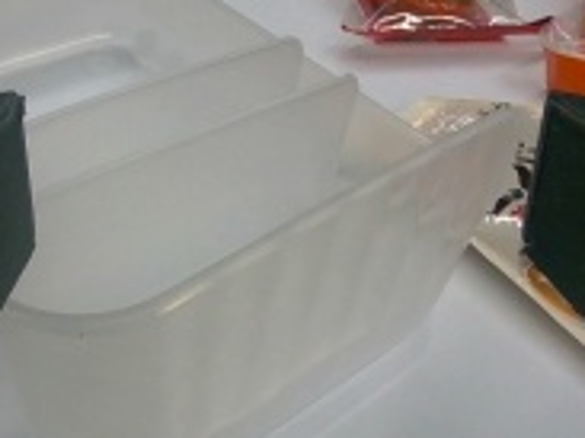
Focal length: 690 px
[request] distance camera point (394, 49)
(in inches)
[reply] 14.1 inches
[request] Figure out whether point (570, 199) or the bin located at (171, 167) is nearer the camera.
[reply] Point (570, 199)
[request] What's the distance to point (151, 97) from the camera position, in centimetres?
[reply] 20.0 centimetres
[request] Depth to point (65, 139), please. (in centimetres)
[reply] 18.9 centimetres
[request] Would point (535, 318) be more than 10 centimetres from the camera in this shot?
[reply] Yes
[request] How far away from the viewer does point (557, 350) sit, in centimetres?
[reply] 22.8 centimetres
